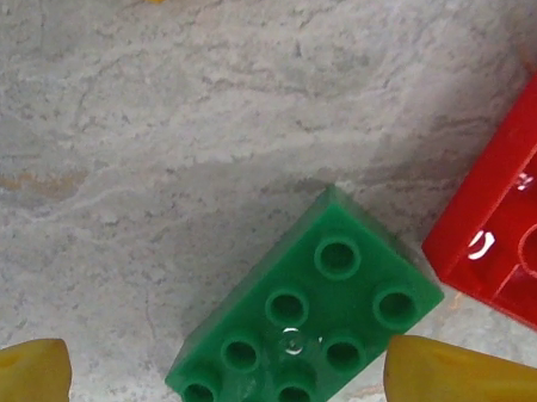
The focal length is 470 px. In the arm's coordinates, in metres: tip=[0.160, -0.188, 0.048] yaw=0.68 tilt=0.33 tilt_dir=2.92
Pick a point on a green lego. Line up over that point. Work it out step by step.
Green lego: at (325, 301)
Spot straight below the gripper: (239, 326)
Error right in the image ≈ 0.019 m
Error up in the image ≈ 0.008 m
Image right, in the arm's axes = (cos(yaw), sin(yaw)) = (cos(0.68), sin(0.68)) = (0.778, 0.629)
Image up, in the arm's axes = (-sin(yaw), cos(yaw)) = (-0.629, 0.778)
Move = error right × image right + error up × image up = 0.019 × (0.778, 0.629) + 0.008 × (-0.629, 0.778) = (0.010, 0.018) m
Goal = tip + move = (0.160, -0.188) + (0.010, 0.018) = (0.170, -0.170) m
Distance to move = √(0.010² + 0.018²) = 0.021 m
Lined up before moving (within 0.02 m)? 0.021 ≥ 0.02, so no
